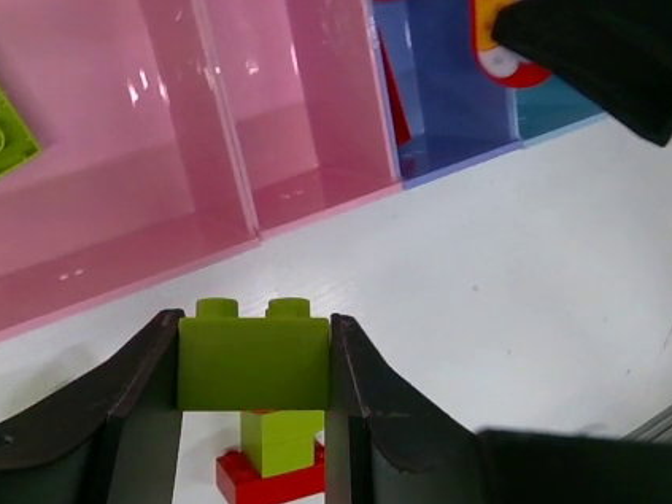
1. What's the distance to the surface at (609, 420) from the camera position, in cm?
53.7
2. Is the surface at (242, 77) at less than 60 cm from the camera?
Yes
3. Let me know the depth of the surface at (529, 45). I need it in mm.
245
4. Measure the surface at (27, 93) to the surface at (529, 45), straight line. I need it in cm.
21.2
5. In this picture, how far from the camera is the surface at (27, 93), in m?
0.266
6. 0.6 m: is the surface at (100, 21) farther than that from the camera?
No
